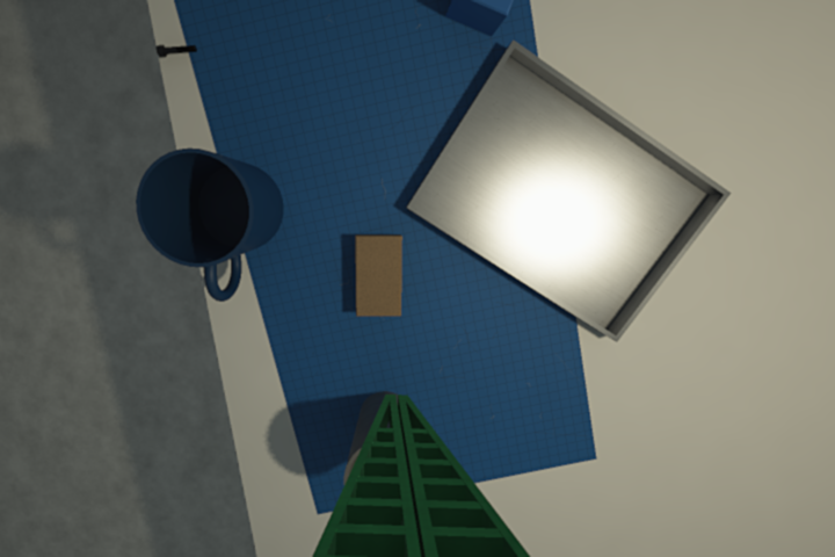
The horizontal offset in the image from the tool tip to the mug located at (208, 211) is 17 cm left.
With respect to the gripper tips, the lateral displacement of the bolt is 19 cm left.
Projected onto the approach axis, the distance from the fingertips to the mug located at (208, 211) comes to 29 cm.
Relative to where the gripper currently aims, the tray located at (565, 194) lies 18 cm right and 8 cm up.
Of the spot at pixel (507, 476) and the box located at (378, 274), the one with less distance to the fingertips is the box located at (378, 274).
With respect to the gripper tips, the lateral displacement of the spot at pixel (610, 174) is 22 cm right.
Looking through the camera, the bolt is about 39 cm away.
